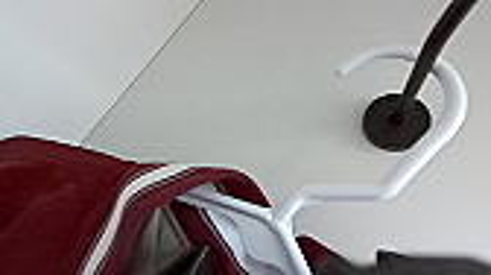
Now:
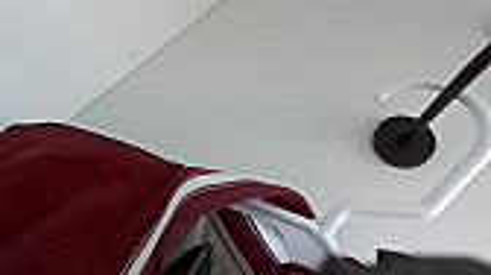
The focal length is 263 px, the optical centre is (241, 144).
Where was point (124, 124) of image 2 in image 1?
[127, 140]
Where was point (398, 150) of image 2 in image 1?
[389, 131]
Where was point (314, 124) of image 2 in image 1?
[302, 116]
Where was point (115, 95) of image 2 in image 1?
[116, 114]
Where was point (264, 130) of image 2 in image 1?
[254, 128]
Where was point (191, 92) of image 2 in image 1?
[183, 101]
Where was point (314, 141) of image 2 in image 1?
[303, 133]
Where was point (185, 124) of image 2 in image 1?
[180, 132]
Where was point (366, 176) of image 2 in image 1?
[358, 162]
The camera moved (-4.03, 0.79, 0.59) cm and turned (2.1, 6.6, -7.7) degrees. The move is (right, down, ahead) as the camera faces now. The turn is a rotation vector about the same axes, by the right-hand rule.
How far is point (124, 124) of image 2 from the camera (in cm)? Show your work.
Match in image 1: (127, 140)
Lens distortion: small
Without the rotation = (127, 140) rotated by (-2.1, -6.6, 7.7) degrees = (90, 131)
Shift in x = 90 - 124 = -34 px
Pixels from centre = 90 - 241 = -151 px
Depth = (focal length * move right - pixels from centre * move ahead) / shift = (263 * (-4.03) - (-151) * 0.59) / (-34) = (-1059.89 - (-89.09)) / (-34) = -970.8 / (-34) = 28.6 cm
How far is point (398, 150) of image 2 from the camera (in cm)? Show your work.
Match in image 1: (389, 131)
Lens distortion: small
Without the rotation = (389, 131) rotated by (-2.1, -6.6, 7.7) degrees = (351, 158)
Shift in x = 351 - 398 = -47 px
Pixels from centre = 351 - 241 = 110 px
Depth = (focal length * move right - pixels from centre * move ahead) / shift = (263 * (-4.03) - 110 * 0.59) / (-47) = (-1059.89 - 64.9) / (-47) = -1124.79 / (-47) = 23.9 cm
